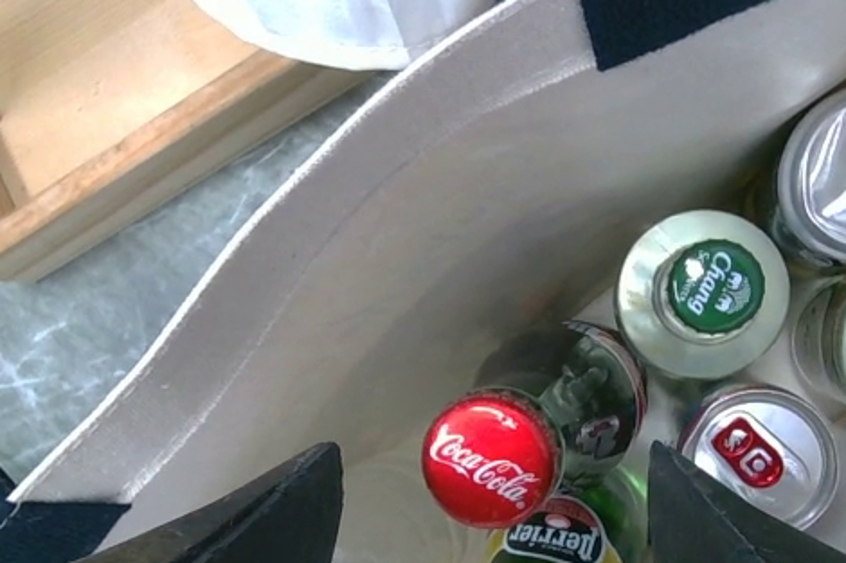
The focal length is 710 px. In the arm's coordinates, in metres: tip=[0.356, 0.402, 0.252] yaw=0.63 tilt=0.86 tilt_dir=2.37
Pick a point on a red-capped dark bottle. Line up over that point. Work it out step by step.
Red-capped dark bottle: at (515, 441)
Going straight down, the gripper lands at: (491, 458)
Offset right in the picture ≈ 0.008 m
Offset up in the picture ≈ 0.006 m
Picture right, in the arm's axes = (cos(yaw), sin(yaw)) = (cos(0.63), sin(0.63)) = (0.808, 0.589)
Picture up, in the arm's axes = (-sin(yaw), cos(yaw)) = (-0.589, 0.808)
Move = offset right · picture right + offset up · picture up = 0.008 · (0.808, 0.589) + 0.006 · (-0.589, 0.808) = (0.003, 0.010) m
Goal = tip + move = (0.356, 0.402) + (0.003, 0.010) = (0.359, 0.412) m
Distance to move = √(0.003² + 0.010²) = 0.010 m
Already lined up (within 0.02 m)? 0.010 < 0.02, so yes
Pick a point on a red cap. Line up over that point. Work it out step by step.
Red cap: at (492, 468)
Going straight down, the gripper lands at: (491, 458)
Offset right in the picture ≈ 0.004 m
Offset up in the picture ≈ 0.000 m
Picture right, in the arm's axes = (cos(yaw), sin(yaw)) = (cos(0.63), sin(0.63)) = (0.808, 0.589)
Picture up, in the arm's axes = (-sin(yaw), cos(yaw)) = (-0.589, 0.808)
Move = offset right · picture right + offset up · picture up = 0.004 · (0.808, 0.589) + 0.000 · (-0.589, 0.808) = (0.003, 0.002) m
Goal = tip + move = (0.356, 0.402) + (0.003, 0.002) = (0.359, 0.404) m
Distance to move = √(0.003² + 0.002²) = 0.004 m
Already lined up (within 0.02 m)? 0.004 < 0.02, so yes
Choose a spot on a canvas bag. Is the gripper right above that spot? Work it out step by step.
Canvas bag: at (485, 195)
Going straight down, the gripper lands at: (491, 458)
Offset right in the picture ≈ -0.011 m
Offset up in the picture ≈ 0.063 m
Picture right, in the arm's axes = (cos(yaw), sin(yaw)) = (cos(0.63), sin(0.63)) = (0.808, 0.589)
Picture up, in the arm's axes = (-sin(yaw), cos(yaw)) = (-0.589, 0.808)
Move = offset right · picture right + offset up · picture up = -0.011 · (0.808, 0.589) + 0.063 · (-0.589, 0.808) = (-0.046, 0.044) m
Goal = tip + move = (0.356, 0.402) + (-0.046, 0.044) = (0.310, 0.446) m
Distance to move = √((-0.046)² + 0.044²) = 0.064 m
Lined up (within 0.02 m)? 0.064 ≥ 0.02, so no
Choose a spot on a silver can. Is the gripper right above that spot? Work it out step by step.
Silver can: at (760, 437)
Going straight down, the gripper lands at: (491, 458)
Offset right in the picture ≈ 0.068 m
Offset up in the picture ≈ -0.006 m (measured parallel to the ground, though from here the point appears above the landing spot)
Picture right, in the arm's axes = (cos(yaw), sin(yaw)) = (cos(0.63), sin(0.63)) = (0.808, 0.589)
Picture up, in the arm's axes = (-sin(yaw), cos(yaw)) = (-0.589, 0.808)
Move = offset right · picture right + offset up · picture up = 0.068 · (0.808, 0.589) + (-0.006) · (-0.589, 0.808) = (0.058, 0.035) m
Goal = tip + move = (0.356, 0.402) + (0.058, 0.035) = (0.414, 0.437) m
Distance to move = √(0.058² + 0.035²) = 0.068 m
Lined up (within 0.02 m)? 0.068 ≥ 0.02, so no
